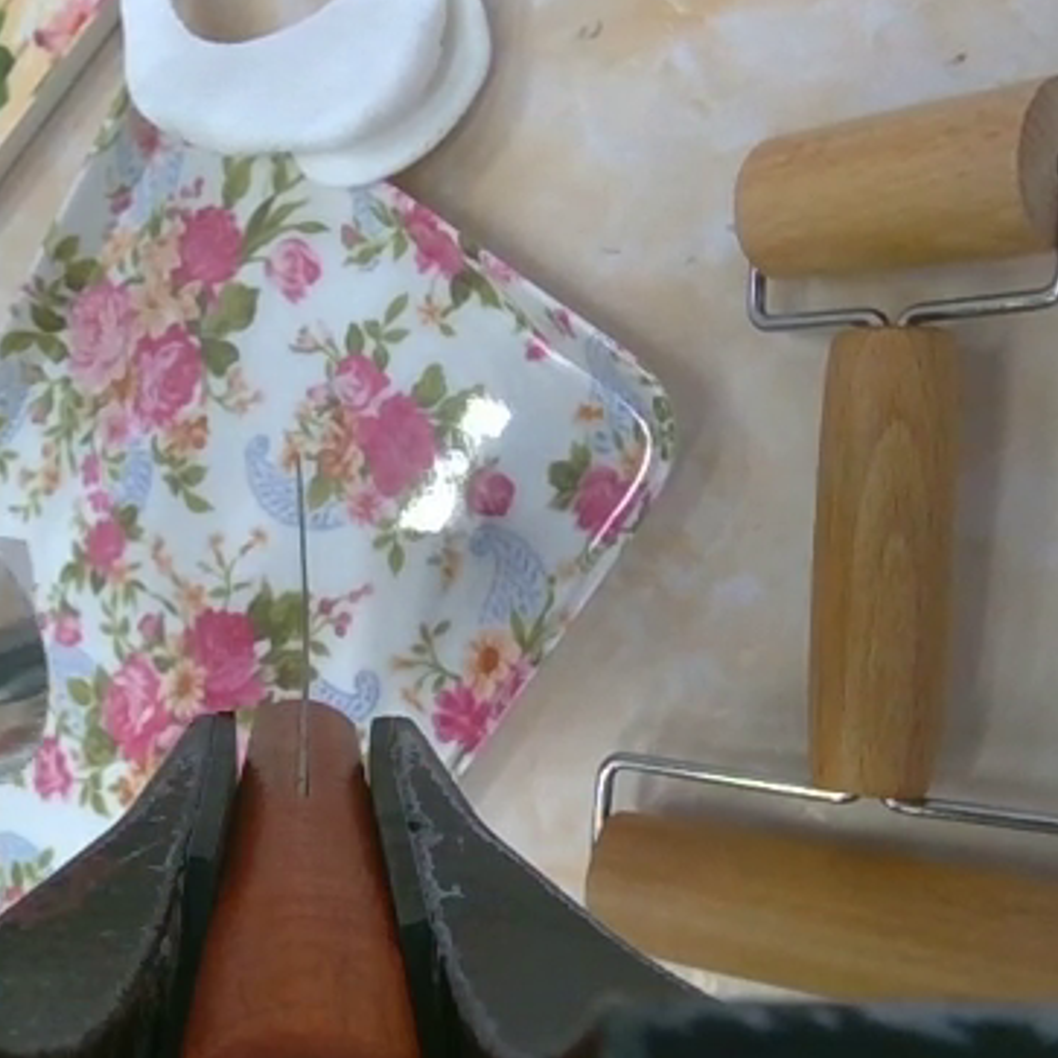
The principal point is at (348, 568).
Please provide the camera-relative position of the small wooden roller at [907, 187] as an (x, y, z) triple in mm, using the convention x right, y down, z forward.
(101, -69, 226)
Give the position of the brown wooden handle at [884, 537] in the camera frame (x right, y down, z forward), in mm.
(101, -6, 237)
